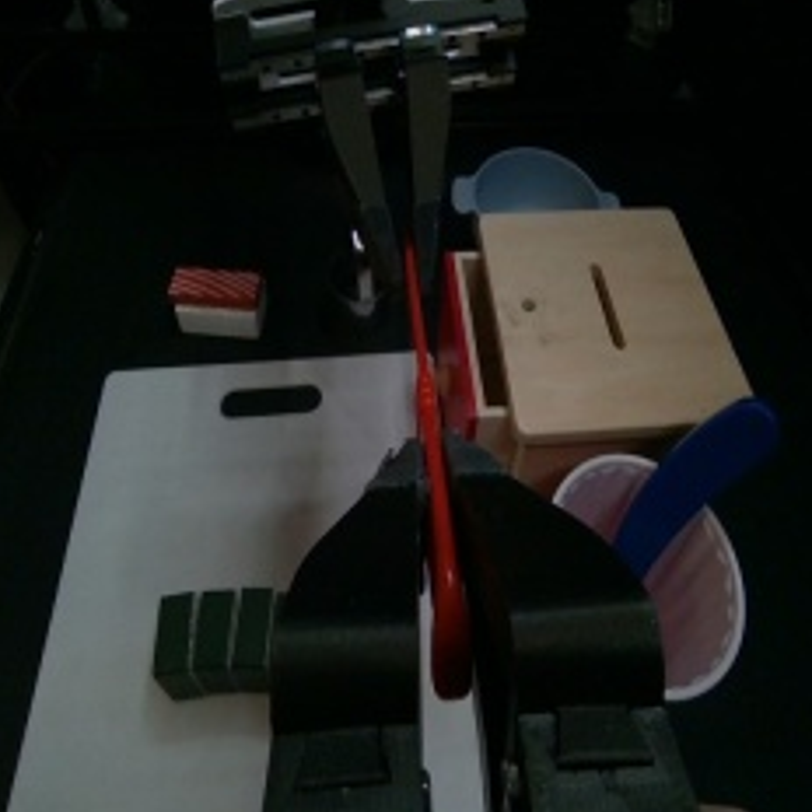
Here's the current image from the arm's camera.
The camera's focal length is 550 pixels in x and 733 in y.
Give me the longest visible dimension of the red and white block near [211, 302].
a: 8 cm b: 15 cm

a

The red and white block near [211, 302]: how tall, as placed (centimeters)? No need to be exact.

3 cm

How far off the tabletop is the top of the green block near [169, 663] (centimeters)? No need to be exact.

4 cm

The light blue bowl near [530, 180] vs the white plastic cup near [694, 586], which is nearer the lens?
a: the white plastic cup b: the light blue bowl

a

